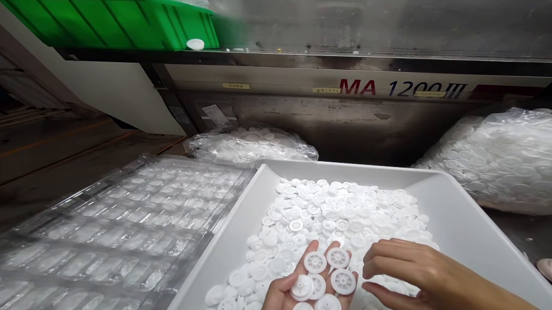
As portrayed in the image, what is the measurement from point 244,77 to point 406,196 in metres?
0.597

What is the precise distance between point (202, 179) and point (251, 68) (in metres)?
0.400

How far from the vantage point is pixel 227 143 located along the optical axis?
493 millimetres

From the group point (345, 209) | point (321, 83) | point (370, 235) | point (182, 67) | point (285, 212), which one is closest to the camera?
point (370, 235)

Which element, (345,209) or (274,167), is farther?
(274,167)

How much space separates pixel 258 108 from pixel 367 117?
328 millimetres

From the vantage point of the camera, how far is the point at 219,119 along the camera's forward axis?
1.907 feet

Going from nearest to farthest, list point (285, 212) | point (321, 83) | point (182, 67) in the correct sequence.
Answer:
1. point (285, 212)
2. point (321, 83)
3. point (182, 67)

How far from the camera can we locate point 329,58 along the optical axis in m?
0.619

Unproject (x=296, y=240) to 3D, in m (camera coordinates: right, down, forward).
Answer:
(0.040, 0.223, 0.317)

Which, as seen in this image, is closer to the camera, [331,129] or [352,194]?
[352,194]

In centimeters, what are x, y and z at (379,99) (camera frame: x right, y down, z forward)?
(28.7, -20.6, 42.9)

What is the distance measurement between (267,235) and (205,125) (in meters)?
0.493

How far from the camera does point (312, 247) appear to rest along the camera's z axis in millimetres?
216

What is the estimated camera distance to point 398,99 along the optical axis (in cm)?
41.7

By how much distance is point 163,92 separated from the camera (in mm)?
575

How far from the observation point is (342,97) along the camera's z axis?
1.459 ft

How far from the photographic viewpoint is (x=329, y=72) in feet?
1.412

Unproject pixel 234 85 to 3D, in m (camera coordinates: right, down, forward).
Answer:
(-0.108, -0.248, 0.494)

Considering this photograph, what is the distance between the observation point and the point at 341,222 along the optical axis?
1.064ft

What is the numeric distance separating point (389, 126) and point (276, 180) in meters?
0.410

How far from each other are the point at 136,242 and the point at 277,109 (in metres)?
0.488

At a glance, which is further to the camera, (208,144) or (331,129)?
(331,129)
